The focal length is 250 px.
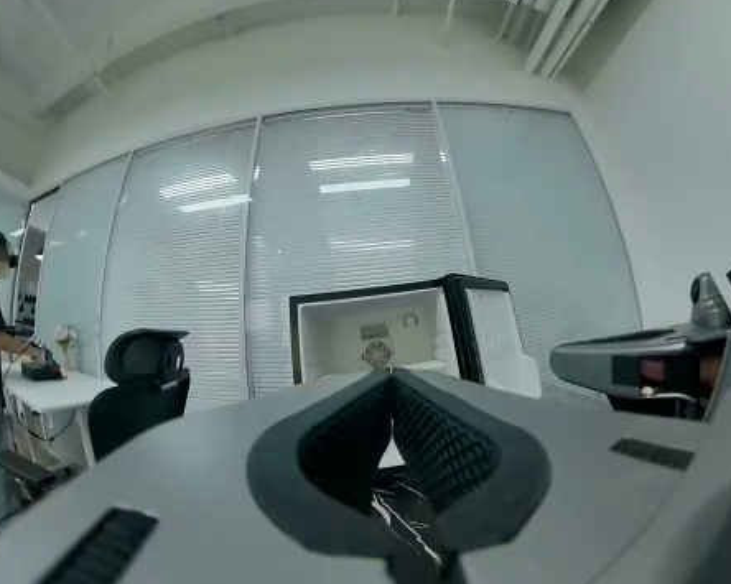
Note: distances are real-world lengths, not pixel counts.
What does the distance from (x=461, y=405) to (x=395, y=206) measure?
1.193 metres

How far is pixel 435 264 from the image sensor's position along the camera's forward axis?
1.135 meters

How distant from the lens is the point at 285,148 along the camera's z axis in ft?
4.066

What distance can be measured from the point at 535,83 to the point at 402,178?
1445 mm

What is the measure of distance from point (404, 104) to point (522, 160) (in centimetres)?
81.1

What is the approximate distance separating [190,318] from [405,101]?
172.9 cm

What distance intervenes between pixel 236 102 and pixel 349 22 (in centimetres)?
121.8

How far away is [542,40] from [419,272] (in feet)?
6.072

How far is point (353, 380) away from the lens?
0.107 m

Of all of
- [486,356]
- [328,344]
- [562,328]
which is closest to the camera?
[486,356]

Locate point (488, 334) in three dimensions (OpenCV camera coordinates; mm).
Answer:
(338, 128, 650)

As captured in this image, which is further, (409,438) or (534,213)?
(534,213)

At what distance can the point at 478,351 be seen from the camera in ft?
1.884

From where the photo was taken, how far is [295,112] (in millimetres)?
1242

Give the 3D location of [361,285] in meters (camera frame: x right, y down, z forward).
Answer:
(-0.019, -0.029, 1.141)

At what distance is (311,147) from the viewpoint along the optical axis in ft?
4.045

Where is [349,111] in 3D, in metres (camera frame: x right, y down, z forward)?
(-0.114, -1.090, 1.252)

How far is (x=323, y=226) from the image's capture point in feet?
3.866

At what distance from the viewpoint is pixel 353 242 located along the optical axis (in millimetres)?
1163

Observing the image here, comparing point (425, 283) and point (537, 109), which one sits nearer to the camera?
point (425, 283)

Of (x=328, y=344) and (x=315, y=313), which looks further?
(x=328, y=344)

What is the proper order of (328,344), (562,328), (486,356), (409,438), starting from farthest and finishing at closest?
(562,328) → (328,344) → (486,356) → (409,438)

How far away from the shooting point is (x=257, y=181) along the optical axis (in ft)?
4.011
